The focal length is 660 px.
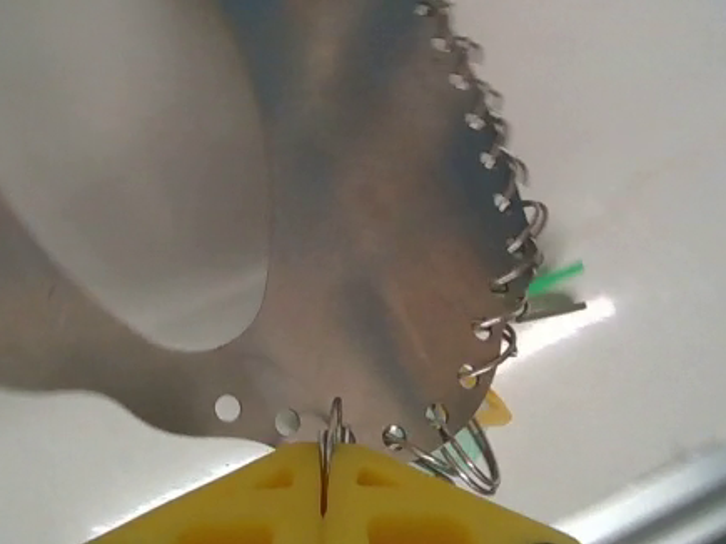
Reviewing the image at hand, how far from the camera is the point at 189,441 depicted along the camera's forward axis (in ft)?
0.556

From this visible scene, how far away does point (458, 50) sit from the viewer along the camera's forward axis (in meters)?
0.167

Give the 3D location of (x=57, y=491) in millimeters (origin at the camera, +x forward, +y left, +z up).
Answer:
(164, 78, -56)

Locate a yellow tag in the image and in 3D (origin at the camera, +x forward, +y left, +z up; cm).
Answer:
(496, 409), at (18.7, -3.7, -3.8)

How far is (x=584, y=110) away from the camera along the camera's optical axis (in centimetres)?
18.1

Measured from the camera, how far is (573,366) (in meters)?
0.191

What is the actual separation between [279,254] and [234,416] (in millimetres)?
44

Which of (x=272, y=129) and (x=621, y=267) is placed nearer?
(x=272, y=129)

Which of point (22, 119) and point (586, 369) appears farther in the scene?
point (586, 369)

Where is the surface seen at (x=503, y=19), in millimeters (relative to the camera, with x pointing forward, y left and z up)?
(173, -37, 67)

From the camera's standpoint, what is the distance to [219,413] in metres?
0.170

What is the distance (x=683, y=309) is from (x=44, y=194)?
17.7cm

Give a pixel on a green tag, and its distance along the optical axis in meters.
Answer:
(554, 281), 0.186 meters

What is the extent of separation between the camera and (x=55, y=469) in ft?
0.535

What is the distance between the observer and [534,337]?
187mm

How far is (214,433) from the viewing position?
0.559 ft

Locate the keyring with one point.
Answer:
[349, 187]

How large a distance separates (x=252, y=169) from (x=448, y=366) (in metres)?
0.072

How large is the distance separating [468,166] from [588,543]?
0.387 ft

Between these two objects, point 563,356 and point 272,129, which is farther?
point 563,356
